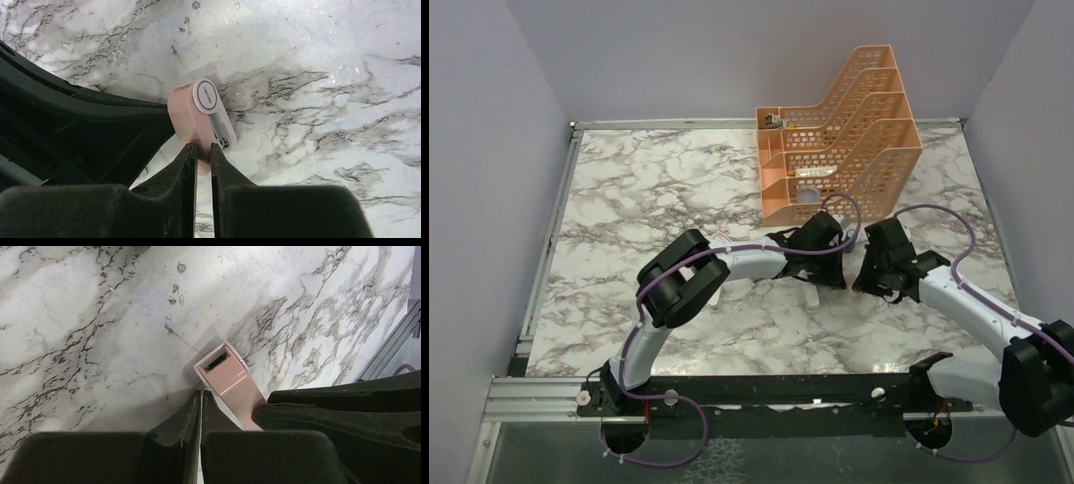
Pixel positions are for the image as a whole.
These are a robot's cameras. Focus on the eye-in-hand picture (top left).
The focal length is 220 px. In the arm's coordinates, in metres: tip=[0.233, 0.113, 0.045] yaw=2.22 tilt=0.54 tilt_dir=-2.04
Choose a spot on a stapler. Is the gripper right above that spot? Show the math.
Stapler: at (188, 116)
Going straight down, the gripper lands at: (216, 126)
Gap right in the image ≈ -0.009 m
Gap up in the image ≈ 0.023 m
Image right, in the arm's axes = (cos(yaw), sin(yaw)) = (cos(2.22), sin(2.22)) = (-0.605, 0.797)
Image up, in the arm's axes = (-sin(yaw), cos(yaw)) = (-0.797, -0.605)
Move = gap right × image right + gap up × image up = -0.009 × (-0.605, 0.797) + 0.023 × (-0.797, -0.605) = (-0.013, -0.021) m
Target = tip + move = (0.233, 0.113) + (-0.013, -0.021) = (0.220, 0.092) m
Length of the move = √((-0.013)² + (-0.021)²) = 0.025 m
Lined up (within 0.02 m)? 0.025 ≥ 0.02, so no
